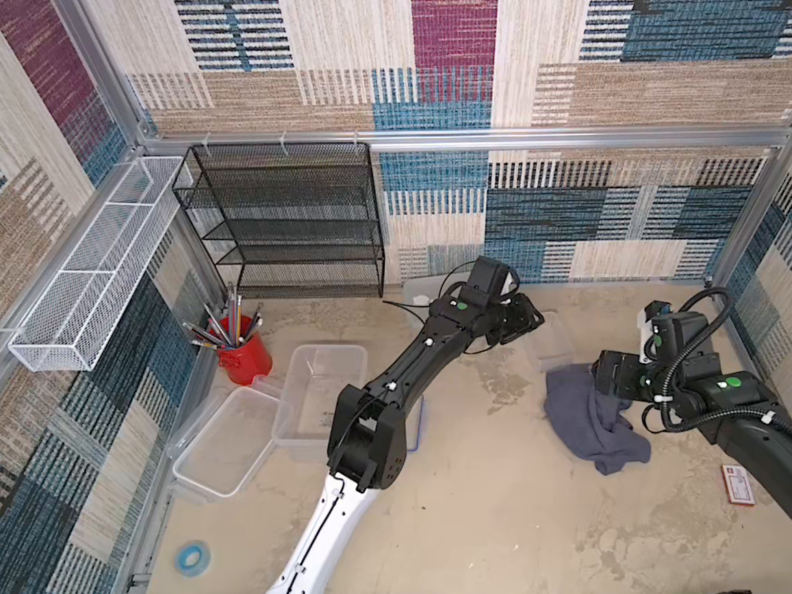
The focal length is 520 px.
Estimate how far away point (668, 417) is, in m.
0.61
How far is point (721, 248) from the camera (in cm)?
119.1
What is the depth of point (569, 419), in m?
0.98
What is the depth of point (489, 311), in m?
0.87
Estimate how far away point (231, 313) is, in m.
1.02
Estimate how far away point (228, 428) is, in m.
1.00
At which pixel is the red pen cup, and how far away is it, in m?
(244, 360), 1.005 m
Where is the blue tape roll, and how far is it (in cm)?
(192, 559), 84.7 cm
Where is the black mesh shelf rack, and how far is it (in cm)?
(287, 228), 113.7 cm
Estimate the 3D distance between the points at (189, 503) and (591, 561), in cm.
69.3
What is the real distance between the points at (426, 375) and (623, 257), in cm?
70.8
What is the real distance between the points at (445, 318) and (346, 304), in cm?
50.4
